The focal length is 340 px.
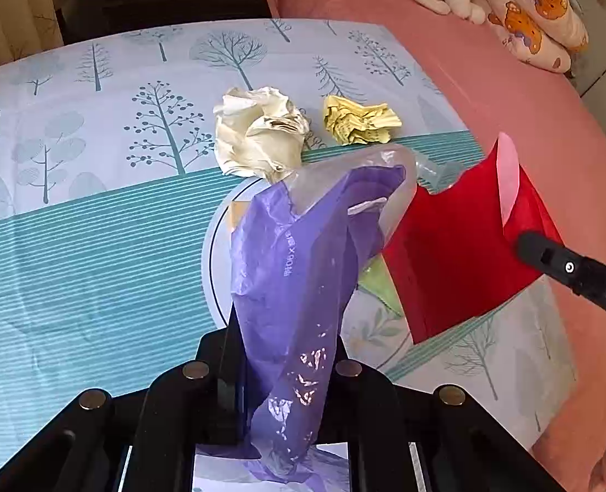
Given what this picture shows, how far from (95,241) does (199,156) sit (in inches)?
4.62

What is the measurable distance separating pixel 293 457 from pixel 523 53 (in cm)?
165.3

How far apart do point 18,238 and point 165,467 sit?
0.858 ft

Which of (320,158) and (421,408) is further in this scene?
(320,158)

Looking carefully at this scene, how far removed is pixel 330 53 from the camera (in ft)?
1.32

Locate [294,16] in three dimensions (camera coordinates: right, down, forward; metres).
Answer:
(-0.007, -0.583, 0.728)

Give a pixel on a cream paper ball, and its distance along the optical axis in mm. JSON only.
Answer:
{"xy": [257, 136], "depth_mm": 254}

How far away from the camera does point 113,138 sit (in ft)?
0.86

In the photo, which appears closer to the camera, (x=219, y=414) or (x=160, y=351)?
(x=219, y=414)

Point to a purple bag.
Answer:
(298, 284)

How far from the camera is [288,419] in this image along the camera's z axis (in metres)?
0.07

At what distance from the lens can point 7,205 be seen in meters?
0.21

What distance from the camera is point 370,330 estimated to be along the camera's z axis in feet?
0.89

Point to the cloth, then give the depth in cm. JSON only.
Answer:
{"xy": [59, 263], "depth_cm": 21.1}

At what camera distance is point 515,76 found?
0.94 meters

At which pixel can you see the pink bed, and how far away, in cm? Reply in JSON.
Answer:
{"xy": [528, 110], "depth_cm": 84.8}

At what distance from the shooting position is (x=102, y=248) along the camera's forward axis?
0.23m

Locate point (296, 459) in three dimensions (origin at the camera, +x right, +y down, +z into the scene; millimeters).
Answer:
(0, 49, 67)

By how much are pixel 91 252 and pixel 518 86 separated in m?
1.27

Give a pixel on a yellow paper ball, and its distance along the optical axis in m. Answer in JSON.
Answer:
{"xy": [357, 119], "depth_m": 0.308}

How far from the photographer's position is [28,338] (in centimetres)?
18.2

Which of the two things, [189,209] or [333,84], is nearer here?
[189,209]
